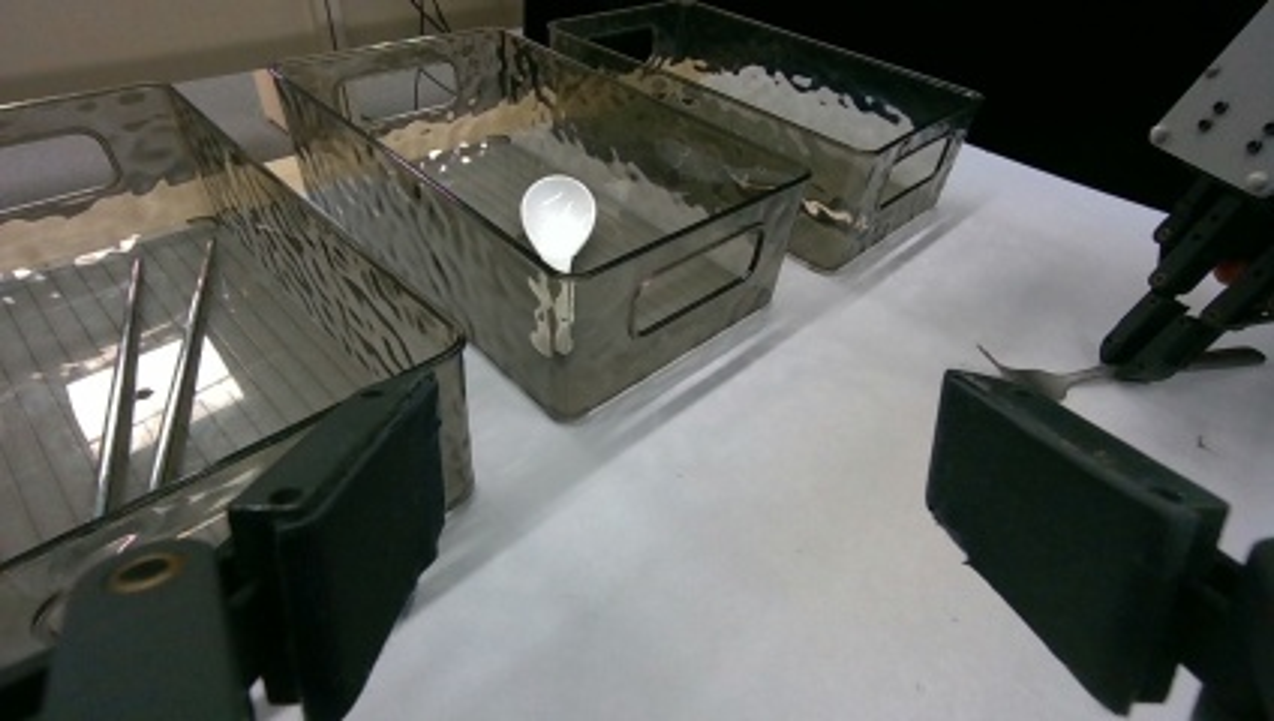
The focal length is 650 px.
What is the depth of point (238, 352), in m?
0.289
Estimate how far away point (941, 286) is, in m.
0.383
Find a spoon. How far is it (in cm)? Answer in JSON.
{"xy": [560, 205], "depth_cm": 37.4}
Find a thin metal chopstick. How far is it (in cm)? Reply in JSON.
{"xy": [178, 404], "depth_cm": 26.4}
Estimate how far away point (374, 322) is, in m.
0.251
